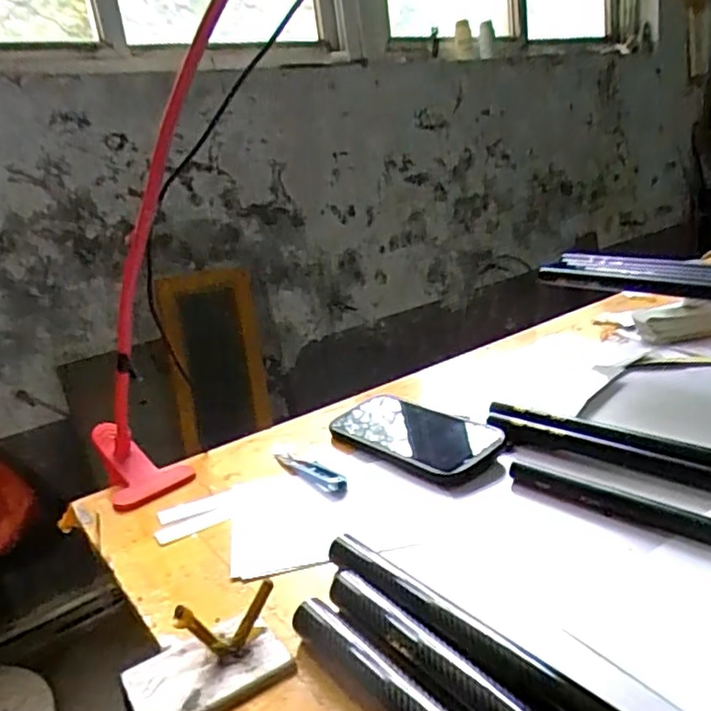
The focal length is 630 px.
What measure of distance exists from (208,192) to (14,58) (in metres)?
0.480

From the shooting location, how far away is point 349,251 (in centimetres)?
177.3

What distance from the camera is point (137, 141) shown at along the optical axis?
139.9cm

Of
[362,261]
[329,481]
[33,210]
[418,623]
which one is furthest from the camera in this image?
[362,261]

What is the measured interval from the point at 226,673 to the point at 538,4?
221.4 cm

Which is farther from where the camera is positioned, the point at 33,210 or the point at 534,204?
the point at 534,204

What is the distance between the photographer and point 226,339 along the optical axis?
1492 millimetres

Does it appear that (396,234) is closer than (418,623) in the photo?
No

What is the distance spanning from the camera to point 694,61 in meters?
2.323

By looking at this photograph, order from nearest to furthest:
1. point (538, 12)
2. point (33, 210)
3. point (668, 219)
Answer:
point (33, 210) < point (538, 12) < point (668, 219)

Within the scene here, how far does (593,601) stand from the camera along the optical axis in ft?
1.328

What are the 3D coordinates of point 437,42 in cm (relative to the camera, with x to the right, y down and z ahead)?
(24.6, -93.7, 189.0)

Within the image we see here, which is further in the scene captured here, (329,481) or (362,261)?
(362,261)

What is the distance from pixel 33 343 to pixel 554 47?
190.9 cm

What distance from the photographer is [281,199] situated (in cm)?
165.9

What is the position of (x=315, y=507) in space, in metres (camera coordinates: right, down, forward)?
(-0.032, 0.122, 0.507)

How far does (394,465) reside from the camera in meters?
0.530

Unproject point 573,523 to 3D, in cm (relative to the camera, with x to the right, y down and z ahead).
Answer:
(15.5, 11.9, 44.8)

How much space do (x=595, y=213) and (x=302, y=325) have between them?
119.2 cm

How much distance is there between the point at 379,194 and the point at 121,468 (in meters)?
1.332

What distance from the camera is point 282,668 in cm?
33.9

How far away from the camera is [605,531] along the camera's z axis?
1.421 ft

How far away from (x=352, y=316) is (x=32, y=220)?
2.817 feet
